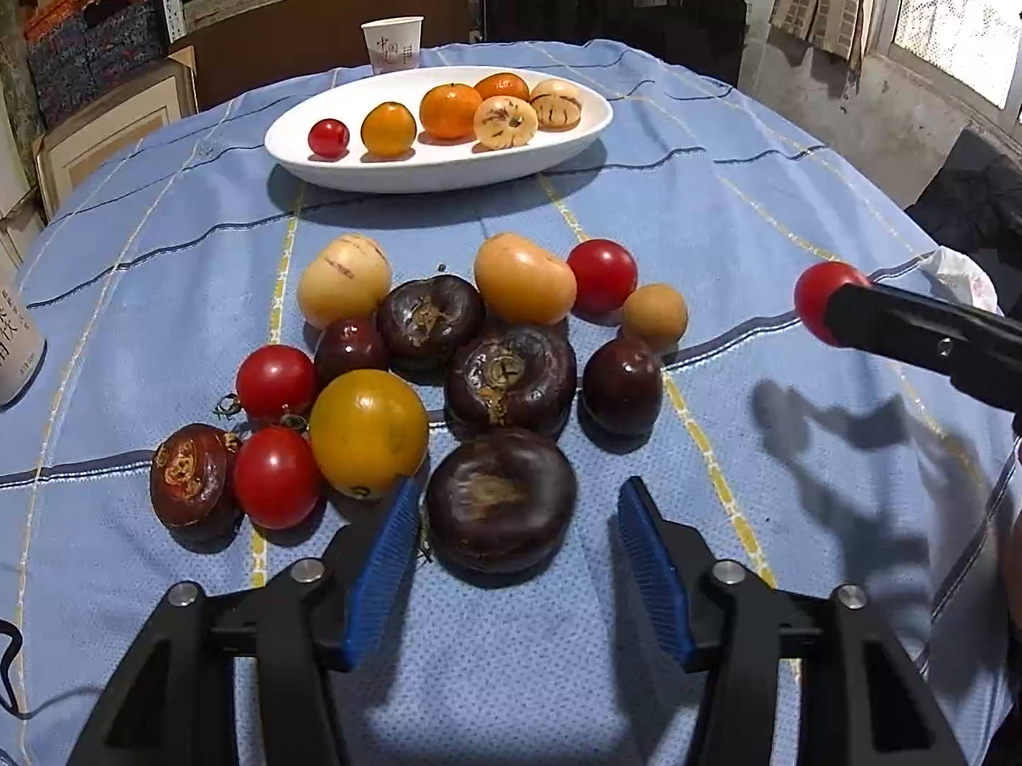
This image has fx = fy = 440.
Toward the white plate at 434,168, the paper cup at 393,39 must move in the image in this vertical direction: down.
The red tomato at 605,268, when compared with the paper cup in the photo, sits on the right.
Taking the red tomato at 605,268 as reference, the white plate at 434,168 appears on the left side in the photo.
